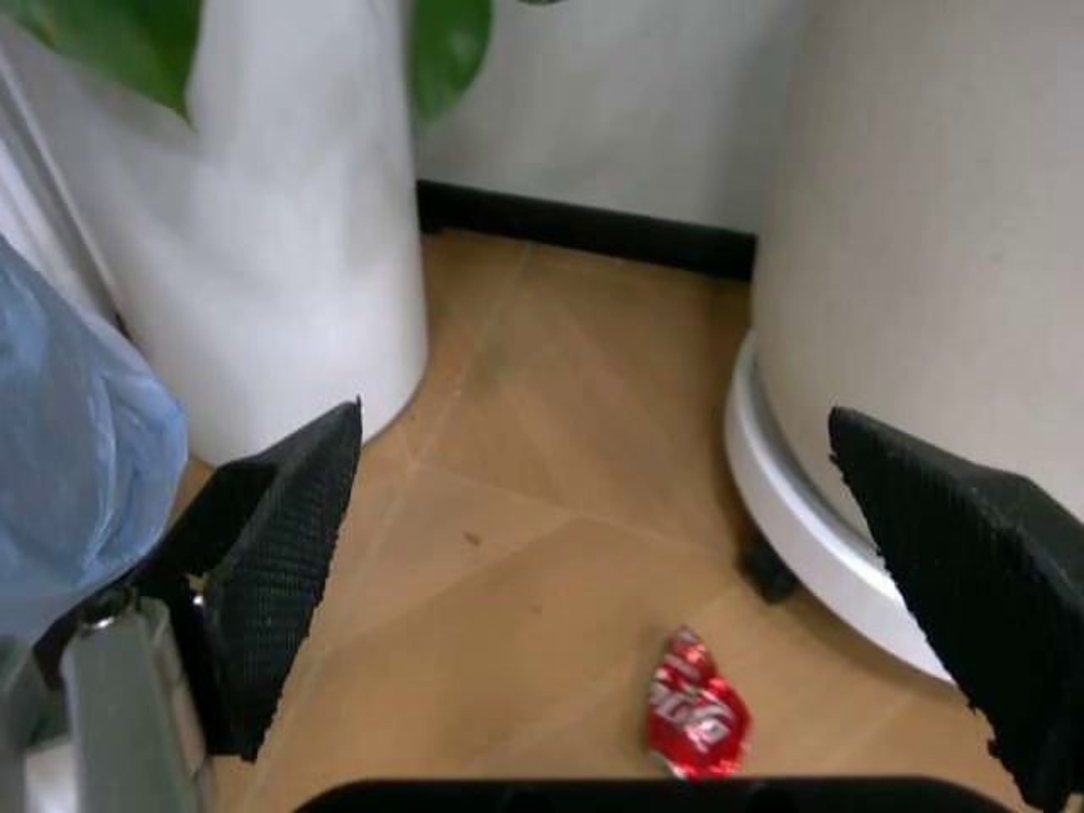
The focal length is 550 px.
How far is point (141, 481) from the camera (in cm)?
32.0
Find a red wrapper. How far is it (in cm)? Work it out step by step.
Location: (695, 720)
Edge pixels: (647, 741), (729, 685)
Apparent size = sqrt((729 - 647)^2 + (741 - 685)^2) = 99 px
Physical size: about 7.6 cm
Distance = focal length * physical size / apparent size = 550 * 7.6 / 99 = 42.2 cm
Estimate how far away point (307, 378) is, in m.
0.585
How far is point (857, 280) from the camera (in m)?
0.385
